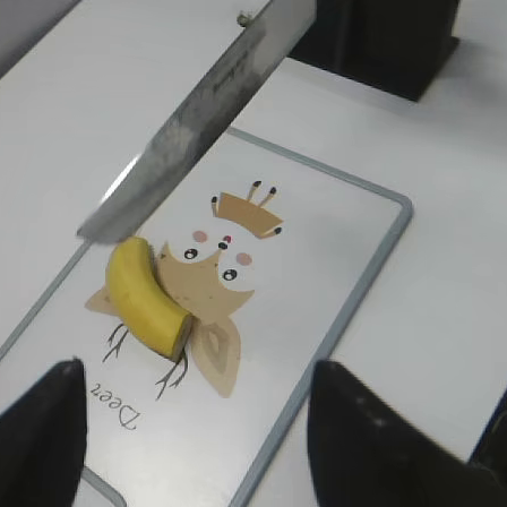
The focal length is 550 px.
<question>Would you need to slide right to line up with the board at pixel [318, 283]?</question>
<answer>yep</answer>
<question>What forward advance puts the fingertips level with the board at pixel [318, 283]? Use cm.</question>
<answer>27.4 centimeters</answer>
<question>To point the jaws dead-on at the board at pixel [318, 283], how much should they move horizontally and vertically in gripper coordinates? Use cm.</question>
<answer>right: 9.3 centimeters; down: 8.9 centimeters</answer>
